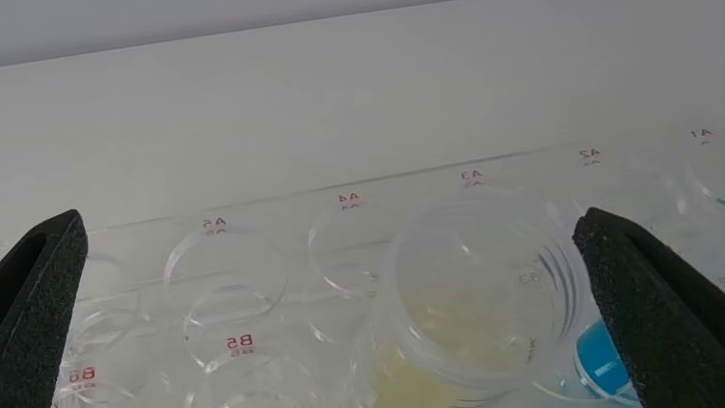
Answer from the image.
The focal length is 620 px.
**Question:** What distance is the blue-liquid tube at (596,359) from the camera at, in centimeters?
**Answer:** 19.6

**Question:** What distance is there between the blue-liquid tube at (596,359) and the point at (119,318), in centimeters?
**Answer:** 16.4

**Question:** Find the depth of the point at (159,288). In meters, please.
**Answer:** 0.232

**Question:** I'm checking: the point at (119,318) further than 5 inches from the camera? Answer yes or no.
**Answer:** yes

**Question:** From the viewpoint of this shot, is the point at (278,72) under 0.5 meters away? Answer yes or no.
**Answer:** yes

